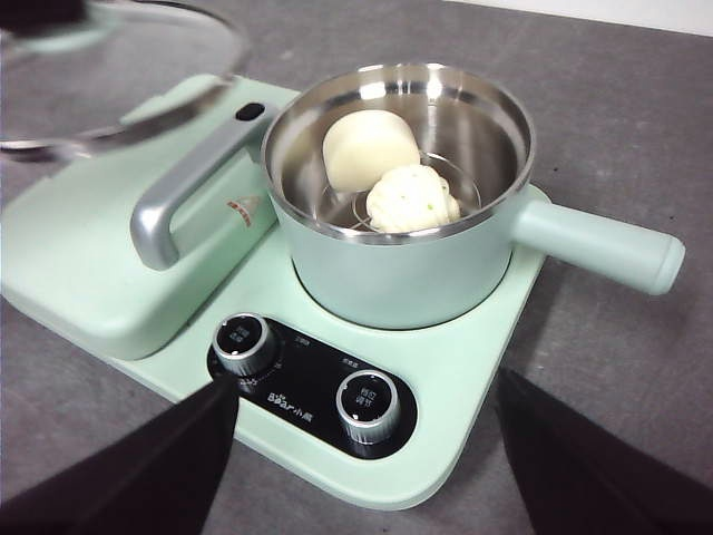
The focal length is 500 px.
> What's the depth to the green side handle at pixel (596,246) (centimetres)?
25.9 centimeters
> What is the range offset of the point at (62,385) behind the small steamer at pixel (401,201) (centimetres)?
7.8 centimeters
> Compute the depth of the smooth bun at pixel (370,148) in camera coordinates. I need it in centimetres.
31.8 centimeters
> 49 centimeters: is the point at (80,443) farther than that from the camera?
no
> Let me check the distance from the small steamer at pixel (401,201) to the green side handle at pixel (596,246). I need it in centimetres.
10.7 centimeters
